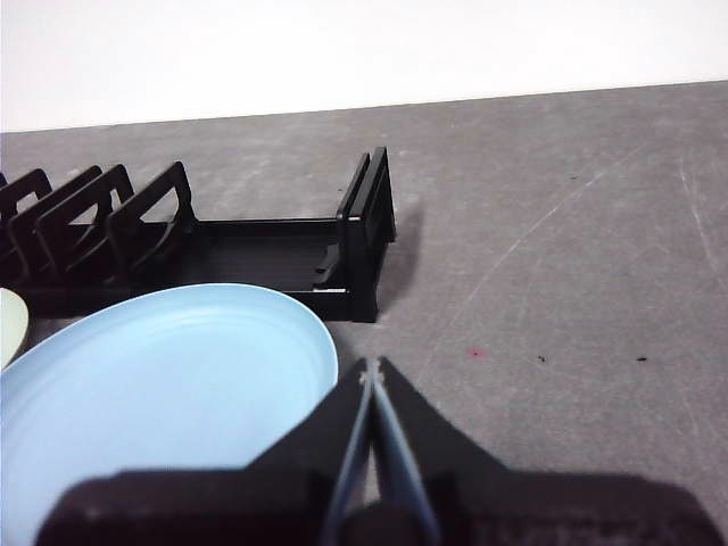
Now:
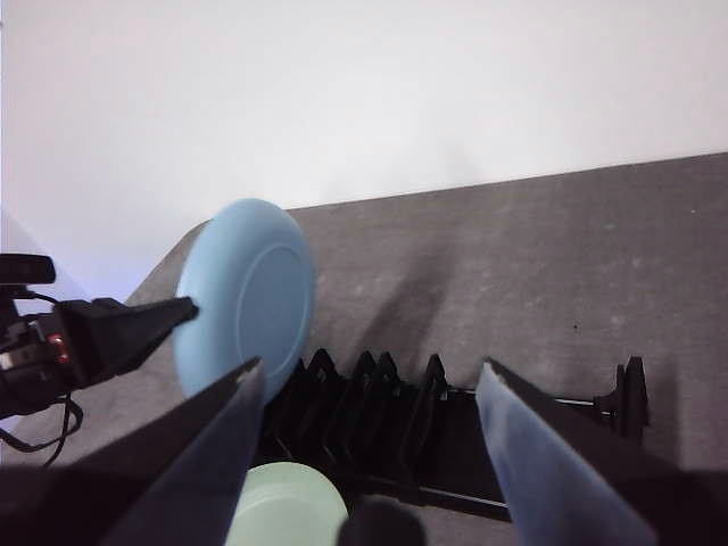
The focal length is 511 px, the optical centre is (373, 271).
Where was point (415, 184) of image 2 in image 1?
[205, 109]
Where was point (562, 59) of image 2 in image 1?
out of view
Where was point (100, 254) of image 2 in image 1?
out of view
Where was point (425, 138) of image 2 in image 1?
[219, 53]
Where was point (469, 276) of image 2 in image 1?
[244, 165]
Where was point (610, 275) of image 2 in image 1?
hidden
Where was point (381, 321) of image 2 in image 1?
hidden
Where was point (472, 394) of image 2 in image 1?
[221, 224]
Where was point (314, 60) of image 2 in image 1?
out of view
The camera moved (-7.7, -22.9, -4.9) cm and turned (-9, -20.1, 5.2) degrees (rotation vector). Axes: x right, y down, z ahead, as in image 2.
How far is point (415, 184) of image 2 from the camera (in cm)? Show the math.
In image 1: (205, 109)
Lens distortion: small
Corrected for the turn = (205, 109) rotated by (9, 20.1, -5.2) degrees = (368, 35)
Shift in y = 35 - 184 = -149 px
Pixels from centre = 35 - 271 = -236 px
Depth = (focal length · move down - pixels from centre · move ahead) / shift = (511 · (-22.9) - (-236) · (-4.9)) / (-149) = (-11701.9 - 1156.4) / (-149) = -12858.3 / (-149) = 86.3 cm
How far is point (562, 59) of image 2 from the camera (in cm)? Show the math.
In image 1: out of view, so can't triangulate
Estimated depth ≈ 65.1 cm
